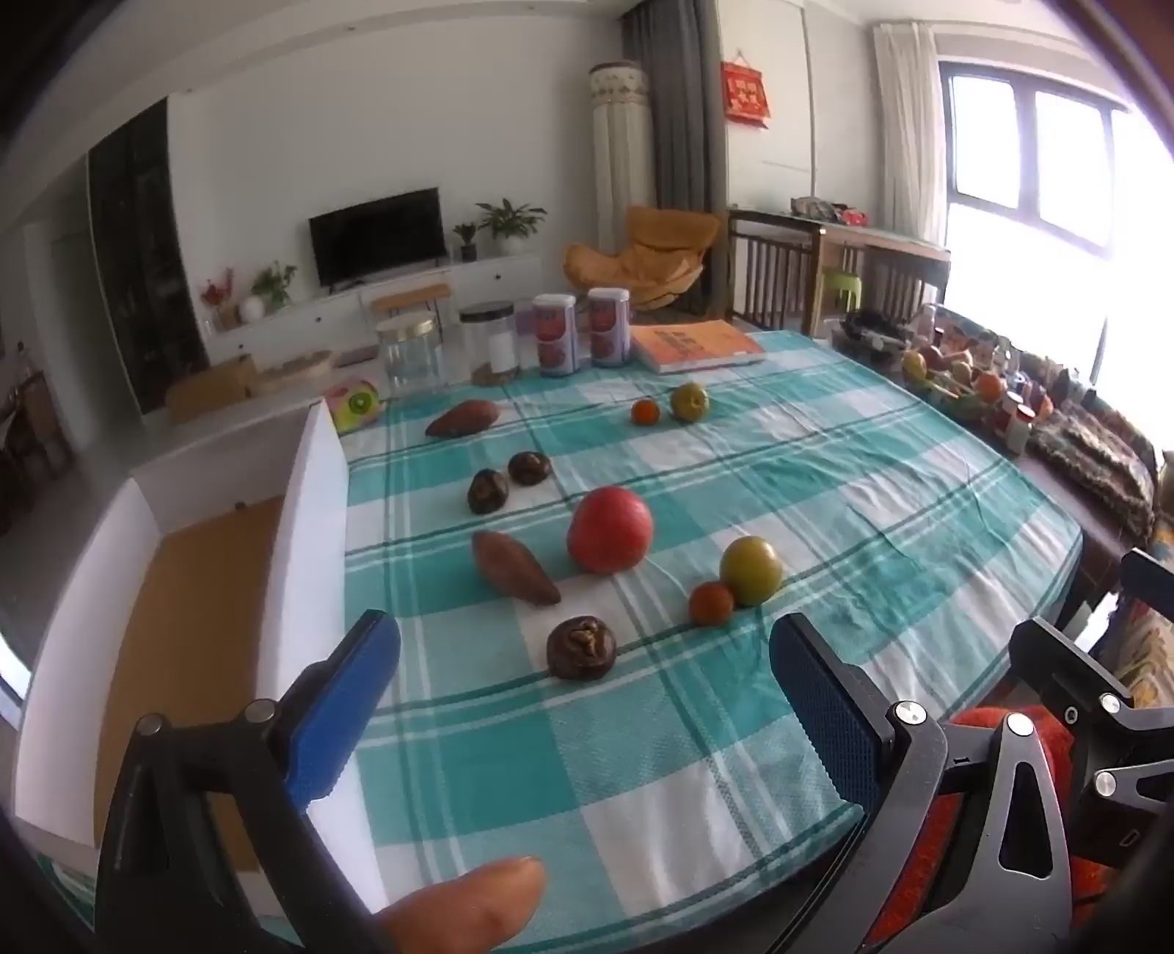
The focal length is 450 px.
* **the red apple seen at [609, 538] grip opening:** 6.1 centimeters
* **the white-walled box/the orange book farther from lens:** the orange book
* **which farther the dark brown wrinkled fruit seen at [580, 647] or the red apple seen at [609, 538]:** the red apple
